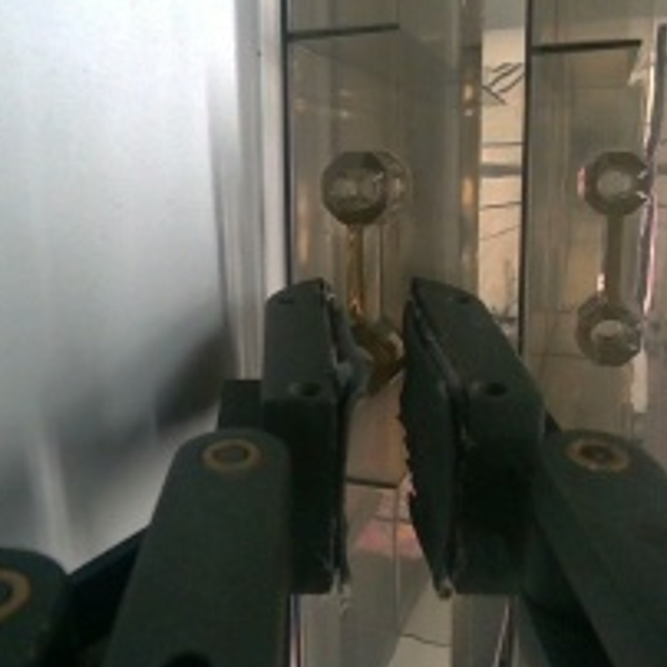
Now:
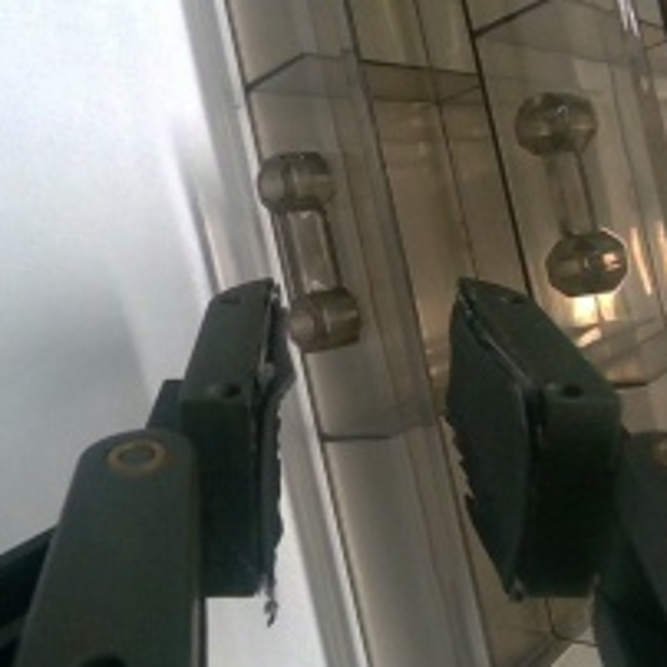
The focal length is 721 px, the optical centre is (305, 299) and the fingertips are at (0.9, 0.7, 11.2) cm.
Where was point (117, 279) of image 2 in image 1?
[140, 272]
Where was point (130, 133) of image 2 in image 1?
[168, 72]
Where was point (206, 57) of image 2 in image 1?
out of view
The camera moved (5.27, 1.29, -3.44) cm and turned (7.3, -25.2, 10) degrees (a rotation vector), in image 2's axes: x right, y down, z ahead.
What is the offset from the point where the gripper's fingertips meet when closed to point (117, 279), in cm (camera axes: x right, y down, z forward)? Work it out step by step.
In image 1: (140, 272)
Lens distortion: small
Without the rotation = (140, 272) rotated by (-7.3, 25.2, -10) degrees = (467, 366)
Disparity in x = 467 - 117 = 350 px
Pixels from centre = 467 - 305 = 162 px
Depth = (focal length * move right - pixels from centre * move ahead) / disparity = (721 * 5.27 - 162 * (-3.44)) / 350 = (3799.67 - (-557.28)) / 350 = 4356.95 / 350 = 12.4 cm
Right of the camera = (x - centre x) * depth / focal length = (117 - 305) * 12.4 / 721 = -3.2 cm
Down from the camera = (y - centre y) * depth / focal length = (279 - 299) * 12.4 / 721 = -0.3 cm
From the fingertips = (right, down, depth) - fingertips = (-3.2, -0.3, 12.4) - (0.9, 0.7, 11.2) = (-4.1, -1.0, 1.2) cm
Would closing now pinch that exact spot? no
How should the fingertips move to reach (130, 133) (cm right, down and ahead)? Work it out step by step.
In image 1: (168, 72)
Lens distortion: small
Without the rotation = (168, 72) rotated by (-7.3, 25.2, -10) degrees = (460, 168)
Disparity in x = 460 - 130 = 330 px
Pixels from centre = 460 - 305 = 155 px
Depth = (focal length * move right - pixels from centre * move ahead) / disparity = (721 * 5.27 - 155 * (-3.44)) / 330 = (3799.67 - (-533.2)) / 330 = 4332.87 / 330 = 13.1 cm
Right of the camera = (x - centre x) * depth / focal length = (130 - 305) * 13.1 / 721 = -3.2 cm
Down from the camera = (y - centre y) * depth / focal length = (133 - 299) * 13.1 / 721 = -3.0 cm
From the fingertips = (right, down, depth) - fingertips = (-3.2, -3.0, 13.1) - (0.9, 0.7, 11.2) = (-4.1, -3.7, 1.9) cm
Would closing now pinch that exact spot? no
